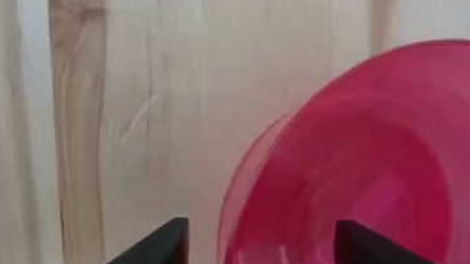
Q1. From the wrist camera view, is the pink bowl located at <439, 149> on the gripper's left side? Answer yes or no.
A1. no

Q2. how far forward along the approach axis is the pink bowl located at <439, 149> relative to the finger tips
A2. 1.6 in

